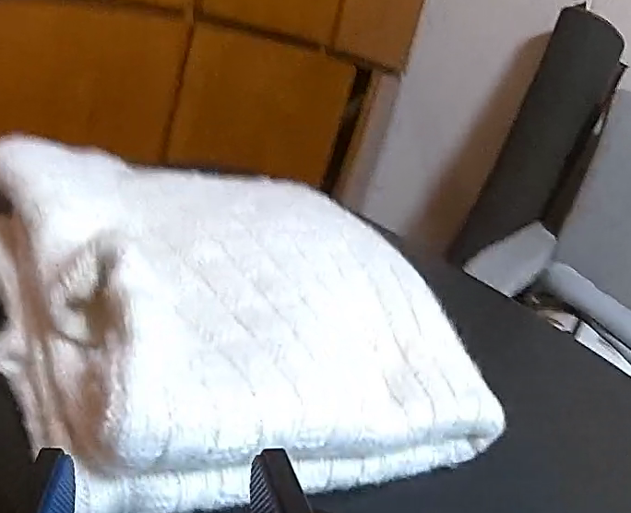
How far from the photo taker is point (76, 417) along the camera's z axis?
183 mm

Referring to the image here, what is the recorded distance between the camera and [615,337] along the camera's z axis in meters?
0.826

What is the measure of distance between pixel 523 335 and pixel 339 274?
0.273m

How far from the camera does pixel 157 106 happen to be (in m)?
0.850

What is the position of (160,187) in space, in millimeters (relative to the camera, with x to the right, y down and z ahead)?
(-90, -41, 319)

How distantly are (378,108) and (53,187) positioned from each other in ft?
4.144

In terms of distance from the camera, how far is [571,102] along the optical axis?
1.125 m

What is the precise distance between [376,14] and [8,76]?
894 millimetres

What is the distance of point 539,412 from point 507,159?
92.0cm

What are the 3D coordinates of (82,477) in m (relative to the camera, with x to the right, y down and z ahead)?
(-0.080, 0.079, 0.175)

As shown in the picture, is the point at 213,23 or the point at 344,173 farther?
the point at 344,173

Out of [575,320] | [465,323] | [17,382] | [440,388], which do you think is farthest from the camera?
[575,320]

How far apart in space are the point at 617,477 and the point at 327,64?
980 millimetres

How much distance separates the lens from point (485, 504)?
28.3 cm

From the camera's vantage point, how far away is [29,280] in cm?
23.3

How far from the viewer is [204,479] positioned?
8.08 inches

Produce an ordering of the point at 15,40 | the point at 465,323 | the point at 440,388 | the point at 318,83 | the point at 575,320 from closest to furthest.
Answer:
the point at 440,388 < the point at 465,323 < the point at 15,40 < the point at 575,320 < the point at 318,83

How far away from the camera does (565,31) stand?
1.143 meters

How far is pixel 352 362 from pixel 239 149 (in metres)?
0.844

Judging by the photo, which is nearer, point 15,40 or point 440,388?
point 440,388

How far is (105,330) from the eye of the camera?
0.626ft

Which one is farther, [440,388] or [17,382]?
[440,388]

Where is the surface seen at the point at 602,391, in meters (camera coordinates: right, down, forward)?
(0.268, 0.111, 0.454)
